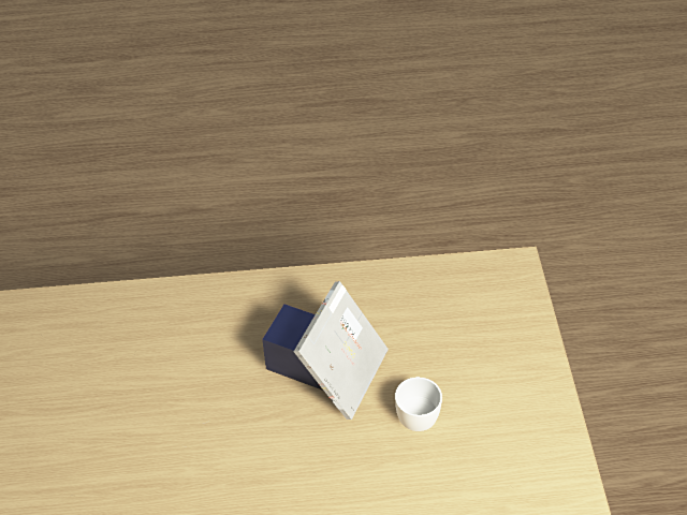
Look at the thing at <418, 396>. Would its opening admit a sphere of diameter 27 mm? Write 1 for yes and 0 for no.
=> 1
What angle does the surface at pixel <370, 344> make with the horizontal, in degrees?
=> 58
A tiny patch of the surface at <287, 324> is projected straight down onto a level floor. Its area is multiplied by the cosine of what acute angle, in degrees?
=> 0
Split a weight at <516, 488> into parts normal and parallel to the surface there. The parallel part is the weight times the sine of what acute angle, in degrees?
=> 0
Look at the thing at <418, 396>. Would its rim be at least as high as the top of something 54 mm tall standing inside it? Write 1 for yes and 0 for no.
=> 0
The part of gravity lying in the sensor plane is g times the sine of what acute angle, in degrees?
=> 41
